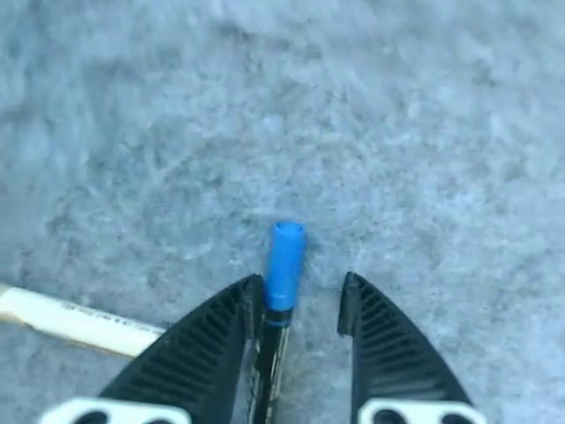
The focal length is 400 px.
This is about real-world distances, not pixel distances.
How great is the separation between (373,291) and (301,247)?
0.077ft

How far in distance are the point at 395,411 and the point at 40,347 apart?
0.412 ft

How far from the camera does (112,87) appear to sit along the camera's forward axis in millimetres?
107

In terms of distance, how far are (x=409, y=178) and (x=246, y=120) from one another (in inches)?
1.87

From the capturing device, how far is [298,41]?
0.329 feet

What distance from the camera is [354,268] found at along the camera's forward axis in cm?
12.1

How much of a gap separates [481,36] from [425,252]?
0.193ft

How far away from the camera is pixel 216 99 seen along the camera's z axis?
0.106m

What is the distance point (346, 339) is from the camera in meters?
0.130

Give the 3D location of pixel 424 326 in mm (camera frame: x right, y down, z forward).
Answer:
(42, 36, 127)

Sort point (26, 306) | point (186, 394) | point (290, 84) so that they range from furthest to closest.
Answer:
point (26, 306) → point (290, 84) → point (186, 394)

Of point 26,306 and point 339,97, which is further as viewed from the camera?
point 26,306

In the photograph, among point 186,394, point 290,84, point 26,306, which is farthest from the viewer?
point 26,306

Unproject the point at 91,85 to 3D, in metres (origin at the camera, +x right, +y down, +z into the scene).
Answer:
(-0.054, -0.034, 0.107)

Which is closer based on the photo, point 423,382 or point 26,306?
point 423,382

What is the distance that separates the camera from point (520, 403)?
0.135 m

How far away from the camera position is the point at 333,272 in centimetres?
12.2

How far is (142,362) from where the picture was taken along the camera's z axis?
8.6 centimetres

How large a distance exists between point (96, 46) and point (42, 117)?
2.6 cm

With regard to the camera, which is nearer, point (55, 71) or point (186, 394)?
point (186, 394)

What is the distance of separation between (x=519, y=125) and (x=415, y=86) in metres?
0.029

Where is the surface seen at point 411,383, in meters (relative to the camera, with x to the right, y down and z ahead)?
(0.025, 0.035, 0.083)

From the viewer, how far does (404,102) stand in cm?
10.4
